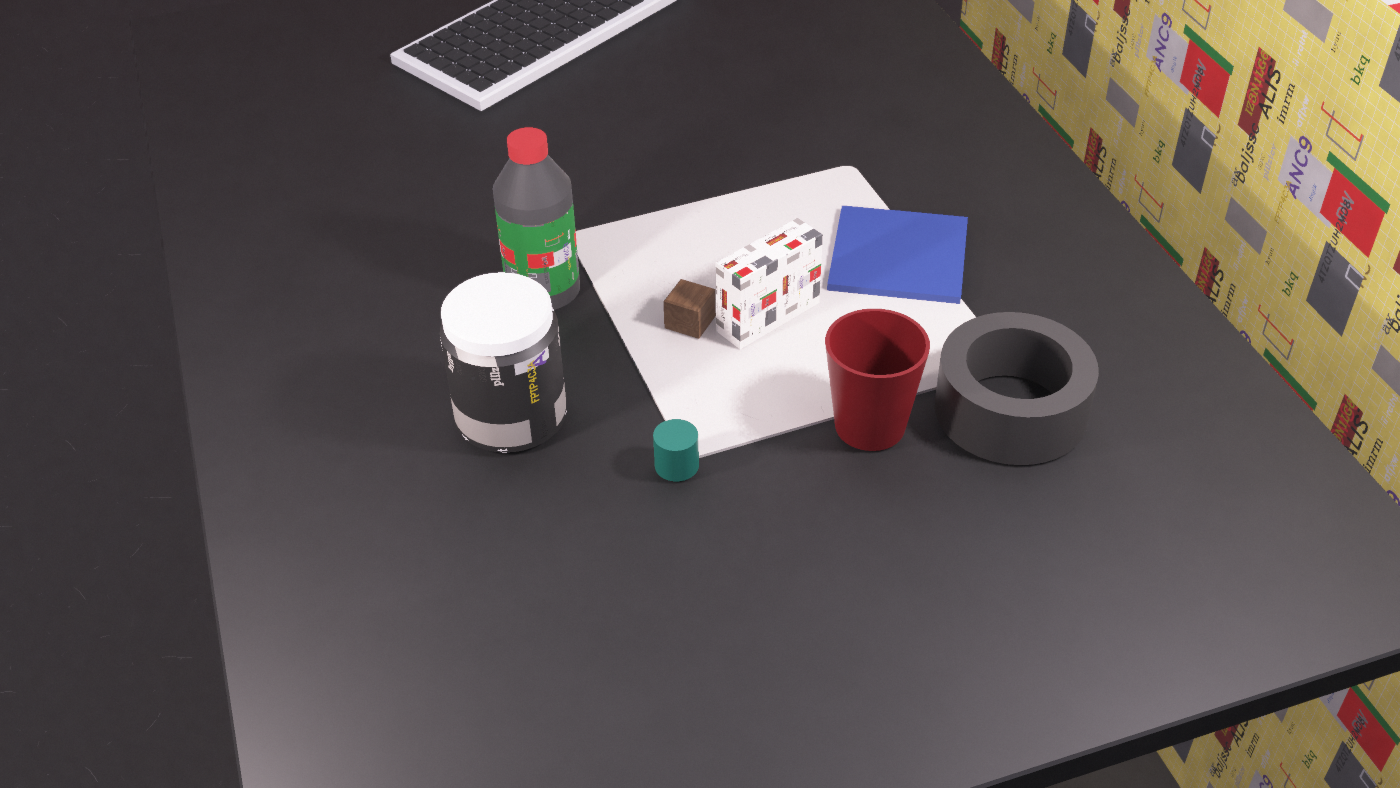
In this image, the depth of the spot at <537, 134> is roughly 45 in.
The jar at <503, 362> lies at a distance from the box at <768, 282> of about 9 in.
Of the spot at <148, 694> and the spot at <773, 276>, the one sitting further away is the spot at <148, 694>.
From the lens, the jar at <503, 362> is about 41 in away.
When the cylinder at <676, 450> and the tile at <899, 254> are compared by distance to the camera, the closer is the cylinder.
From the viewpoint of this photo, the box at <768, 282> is 46 in away.
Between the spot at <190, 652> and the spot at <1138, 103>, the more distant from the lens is the spot at <190, 652>.
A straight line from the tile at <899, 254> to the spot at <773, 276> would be 6 in long.
